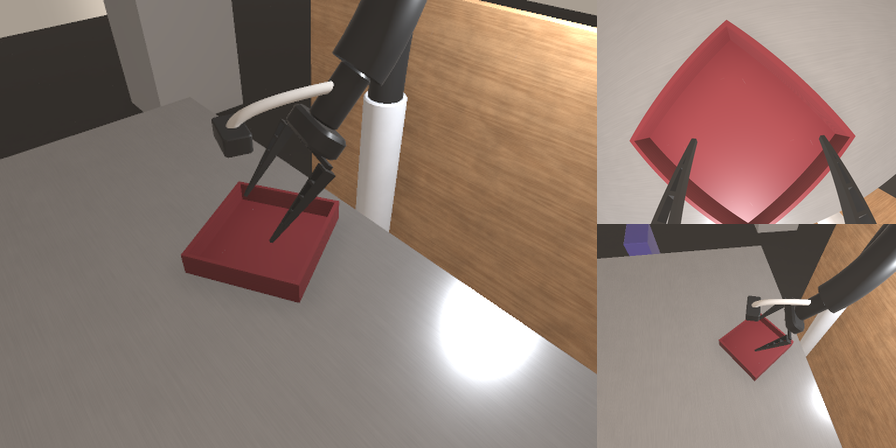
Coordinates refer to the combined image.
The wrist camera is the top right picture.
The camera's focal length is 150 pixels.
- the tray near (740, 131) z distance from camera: 157mm.
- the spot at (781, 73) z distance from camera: 137mm.
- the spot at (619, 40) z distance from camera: 167mm.
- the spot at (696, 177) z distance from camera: 157mm.
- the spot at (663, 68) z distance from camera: 163mm.
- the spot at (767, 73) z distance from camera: 157mm.
